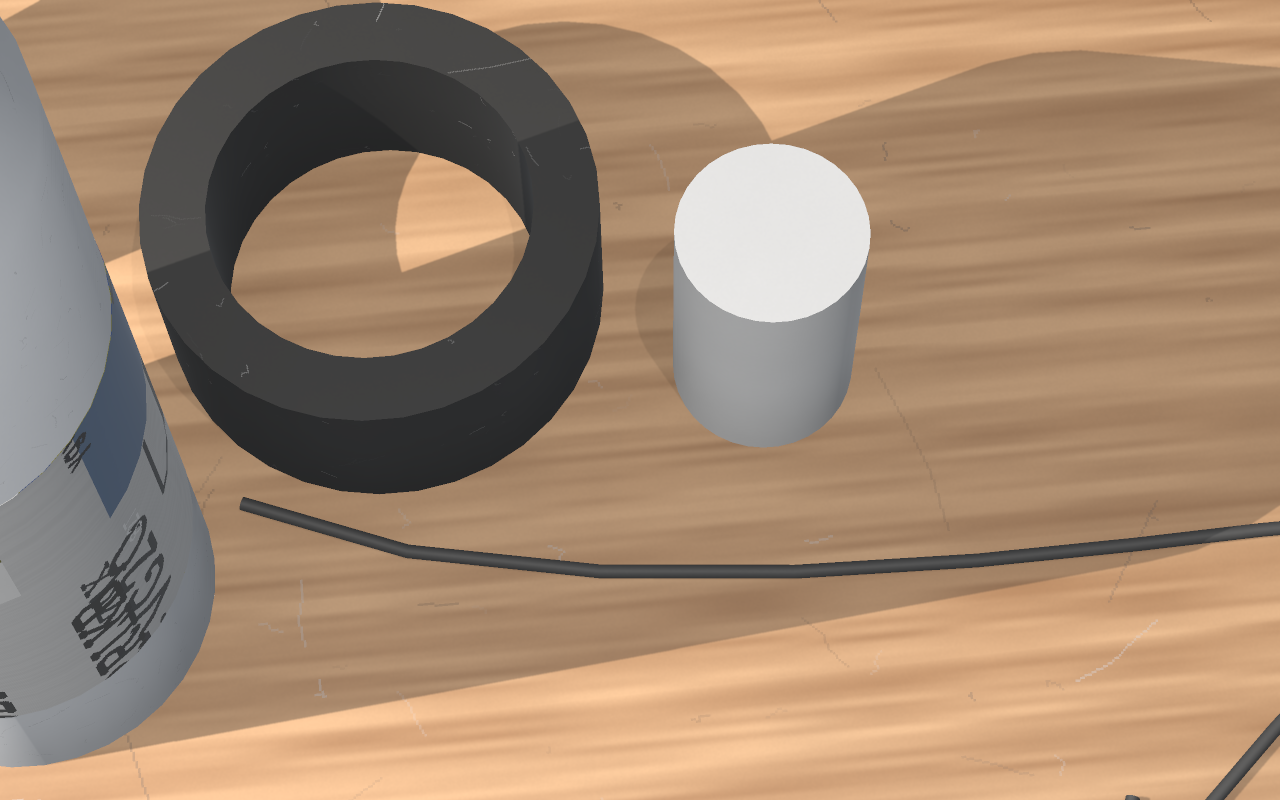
So how far away from us is the cylinder at (767, 293) in this picture? approx. 706 millimetres
From the camera, how far is the surface at (521, 292)? approx. 737 millimetres
Estimate depth: the surface at (573, 270). approx. 739 millimetres
What is the distance between the cylinder at (767, 293) and the surface at (730, 434), measured point to point? approx. 72 millimetres
Find the depth of the surface at (1020, 43). approx. 814 millimetres
Find the distance between the surface at (730, 434) and the camera. approx. 770 millimetres
